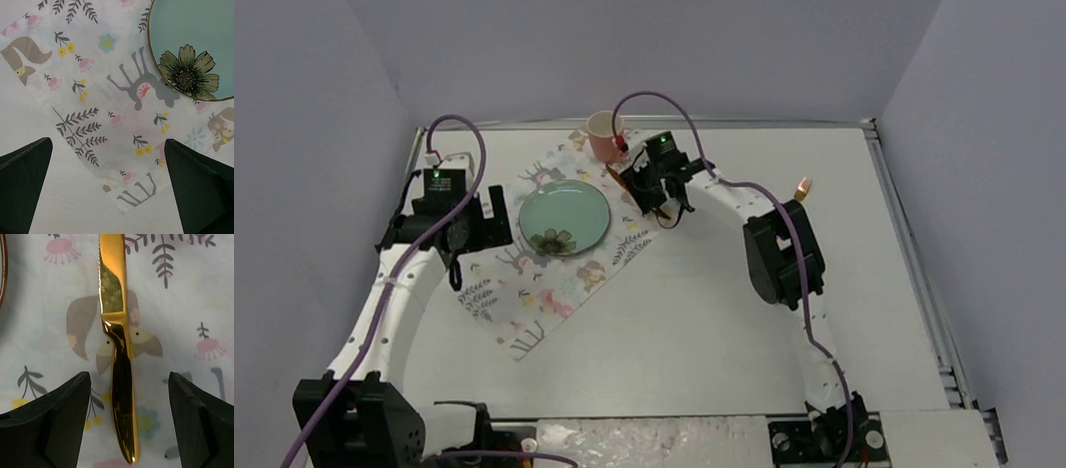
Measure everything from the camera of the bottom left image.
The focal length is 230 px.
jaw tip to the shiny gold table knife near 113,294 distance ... 58 mm
